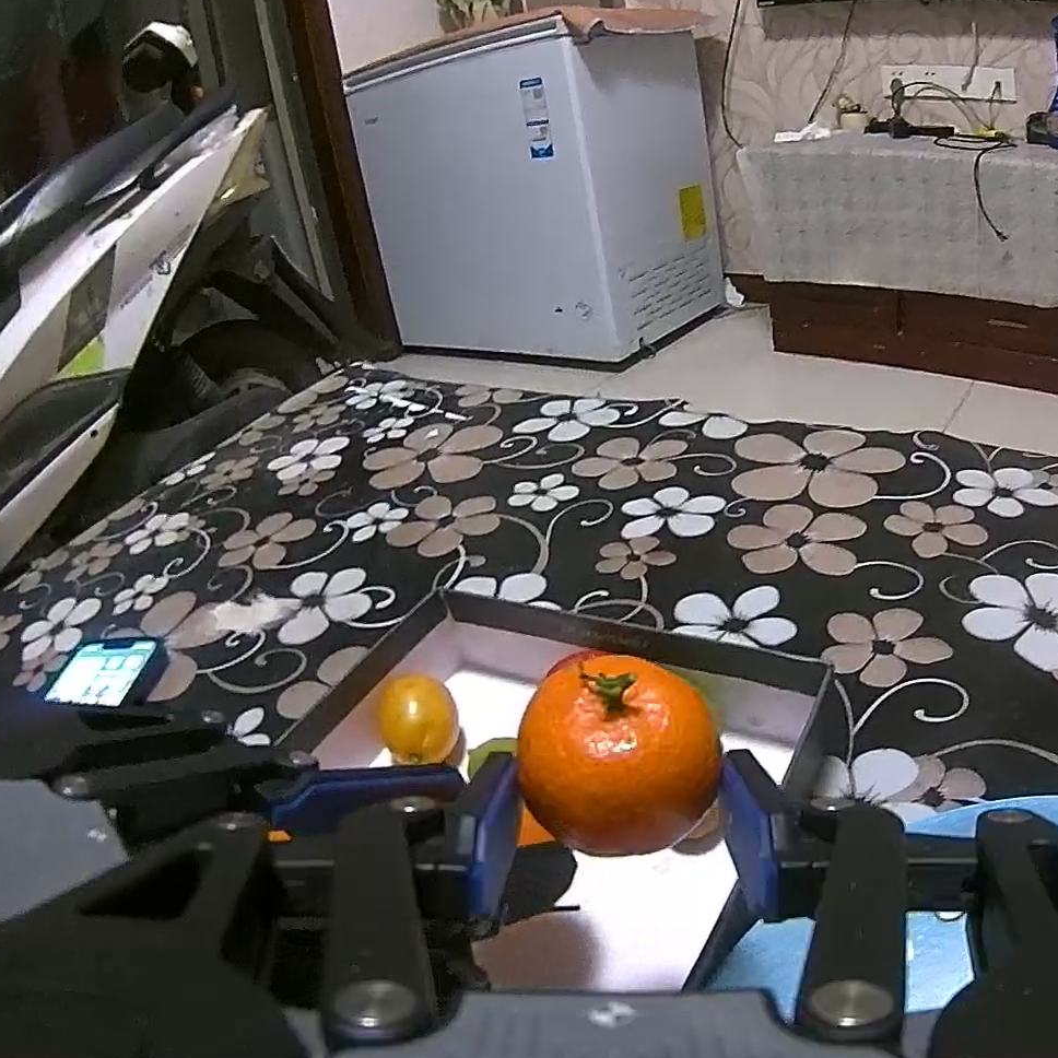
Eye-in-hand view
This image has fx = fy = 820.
How wide does the stemmed orange @ (620, 757) measure? A rough figure will do. -> 36mm.
What's the depth of the lit phone @ (103, 673) in this frame? A rough figure will do. -> 389mm.
What distance is the stemmed orange @ (620, 757) from the camera at? A rough figure will do. -> 132mm.
